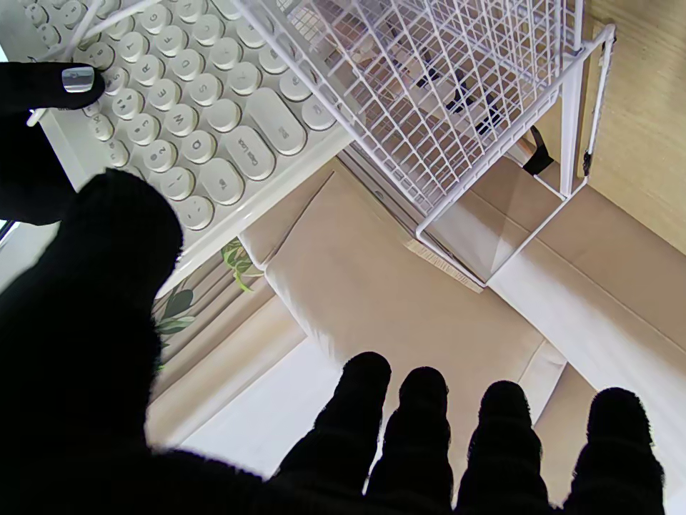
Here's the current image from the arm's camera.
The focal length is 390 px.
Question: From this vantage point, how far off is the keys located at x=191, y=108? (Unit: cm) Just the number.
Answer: 20.1

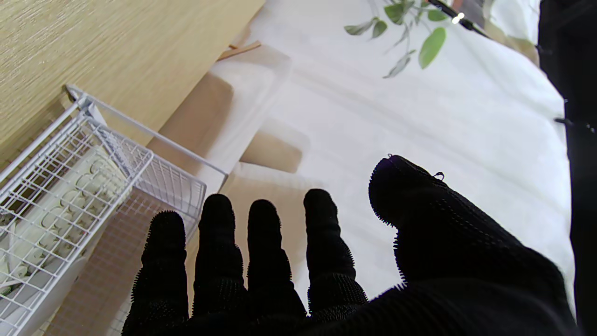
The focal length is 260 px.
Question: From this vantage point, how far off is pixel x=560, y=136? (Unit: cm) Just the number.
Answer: 79.3

